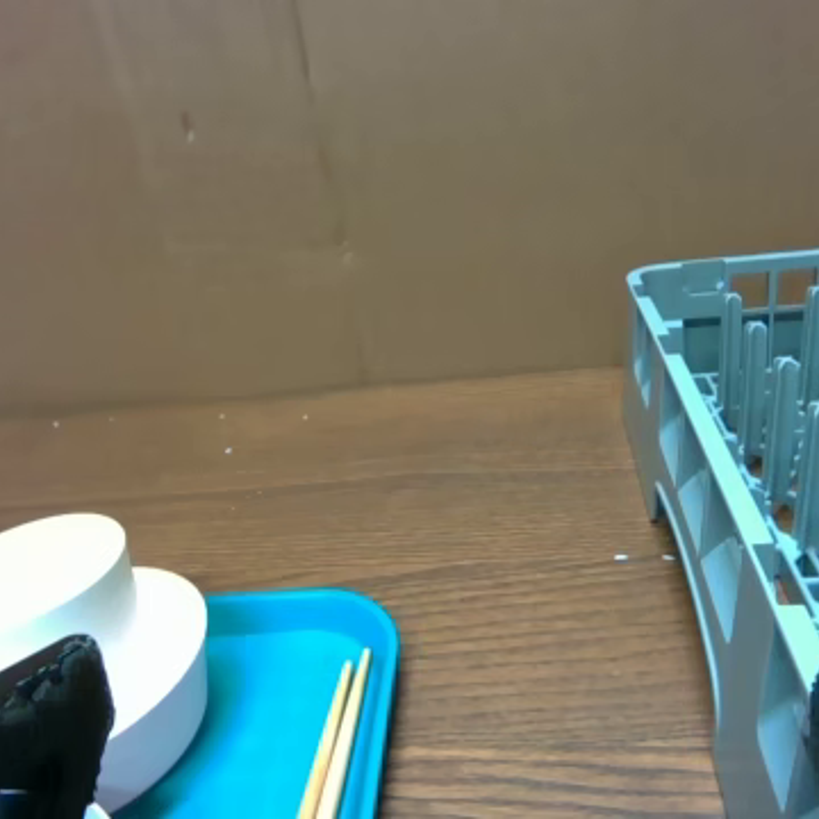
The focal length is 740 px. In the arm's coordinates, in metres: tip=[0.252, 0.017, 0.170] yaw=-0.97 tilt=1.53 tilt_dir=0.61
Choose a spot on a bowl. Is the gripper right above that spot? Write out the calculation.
Bowl: at (55, 604)
Spot straight below the gripper: below the image
Offset right in the image ≈ -0.164 m
Offset up in the image ≈ 0.141 m
Image right, in the arm's axes = (cos(yaw), sin(yaw)) = (cos(-0.97), sin(-0.97)) = (0.565, -0.825)
Image up, in the arm's axes = (-sin(yaw), cos(yaw)) = (0.825, 0.565)
Move = offset right * image right + offset up * image up = -0.164 * (0.565, -0.825) + 0.141 * (0.825, 0.565) = (0.024, 0.215) m
Goal = tip + move = (0.252, 0.017) + (0.024, 0.215) = (0.276, 0.232) m
Distance to move = sqrt(0.024^2 + 0.215^2) = 0.216 m
Lined up (within 0.02 m)? 0.216 >= 0.02, so no
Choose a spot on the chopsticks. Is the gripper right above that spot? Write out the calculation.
Chopsticks: at (342, 740)
Spot straight below the gripper: below the image
Offset right in the image ≈ -0.072 m
Offset up in the image ≈ 0.144 m
Image right, in the arm's axes = (cos(yaw), sin(yaw)) = (cos(-0.97), sin(-0.97)) = (0.565, -0.825)
Image up, in the arm's axes = (-sin(yaw), cos(yaw)) = (0.825, 0.565)
Move = offset right * image right + offset up * image up = -0.072 * (0.565, -0.825) + 0.144 * (0.825, 0.565) = (0.078, 0.141) m
Goal = tip + move = (0.252, 0.017) + (0.078, 0.141) = (0.330, 0.158) m
Distance to move = sqrt(0.078^2 + 0.141^2) = 0.161 m
Lined up (within 0.02 m)? 0.161 >= 0.02, so no
